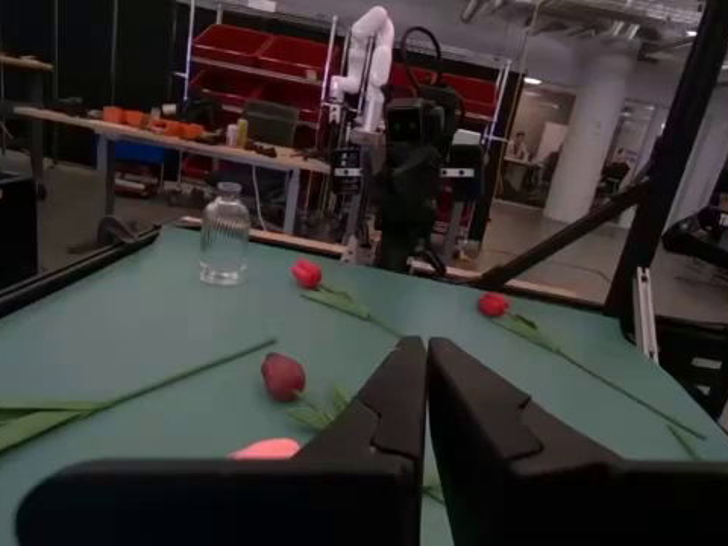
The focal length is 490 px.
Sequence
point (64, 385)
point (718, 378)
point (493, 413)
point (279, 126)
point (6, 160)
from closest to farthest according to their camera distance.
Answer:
point (493, 413) → point (64, 385) → point (718, 378) → point (279, 126) → point (6, 160)

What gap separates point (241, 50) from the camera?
3.841 metres

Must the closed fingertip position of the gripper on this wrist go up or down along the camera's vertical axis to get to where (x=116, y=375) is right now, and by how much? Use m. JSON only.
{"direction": "down", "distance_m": 0.067}

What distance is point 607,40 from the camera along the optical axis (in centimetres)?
455.1

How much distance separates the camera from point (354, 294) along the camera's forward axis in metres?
0.686

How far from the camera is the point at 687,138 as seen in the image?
0.672 meters

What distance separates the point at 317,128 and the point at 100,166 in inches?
58.75

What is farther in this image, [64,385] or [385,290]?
[385,290]

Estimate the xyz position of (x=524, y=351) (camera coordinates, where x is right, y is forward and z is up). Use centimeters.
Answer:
(20.1, 60.7, -9.8)

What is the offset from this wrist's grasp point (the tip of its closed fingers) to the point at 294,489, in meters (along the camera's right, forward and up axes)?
(-0.020, -0.074, 0.005)

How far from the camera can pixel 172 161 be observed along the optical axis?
4603 millimetres

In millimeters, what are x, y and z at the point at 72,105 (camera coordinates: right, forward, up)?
(-1801, 3100, 1036)

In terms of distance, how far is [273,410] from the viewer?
410 millimetres

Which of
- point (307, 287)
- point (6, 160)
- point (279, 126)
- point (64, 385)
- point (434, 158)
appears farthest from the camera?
point (6, 160)

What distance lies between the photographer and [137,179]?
15.177 ft

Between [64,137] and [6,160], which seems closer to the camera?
[6,160]

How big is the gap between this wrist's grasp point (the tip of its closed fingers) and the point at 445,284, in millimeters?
702

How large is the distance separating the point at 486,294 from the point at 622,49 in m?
4.927

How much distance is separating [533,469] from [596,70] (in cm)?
539.6

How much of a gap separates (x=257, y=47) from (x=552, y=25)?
2.739 meters

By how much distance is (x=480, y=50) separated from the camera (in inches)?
181.49

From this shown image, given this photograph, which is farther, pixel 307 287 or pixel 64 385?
pixel 307 287

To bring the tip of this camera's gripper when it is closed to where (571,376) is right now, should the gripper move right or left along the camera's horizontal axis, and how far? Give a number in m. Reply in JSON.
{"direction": "right", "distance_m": 0.226}

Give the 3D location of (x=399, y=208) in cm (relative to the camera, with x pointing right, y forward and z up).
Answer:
(5.4, 72.9, 9.5)

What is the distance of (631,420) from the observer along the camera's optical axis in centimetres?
48.7

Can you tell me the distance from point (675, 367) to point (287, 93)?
11.850ft

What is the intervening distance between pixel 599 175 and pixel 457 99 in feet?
15.499
